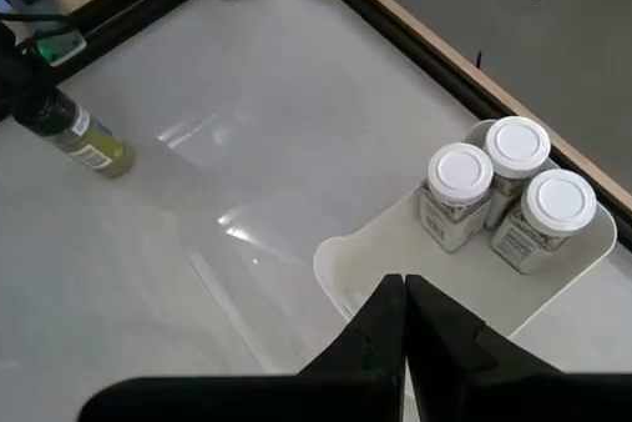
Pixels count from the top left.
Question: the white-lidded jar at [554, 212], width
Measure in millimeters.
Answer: about 40 mm

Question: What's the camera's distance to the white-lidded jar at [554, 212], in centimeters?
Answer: about 26.8 cm

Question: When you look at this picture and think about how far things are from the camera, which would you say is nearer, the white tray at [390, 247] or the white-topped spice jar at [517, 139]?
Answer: the white-topped spice jar

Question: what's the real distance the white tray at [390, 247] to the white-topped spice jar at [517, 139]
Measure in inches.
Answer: about 6.1 in

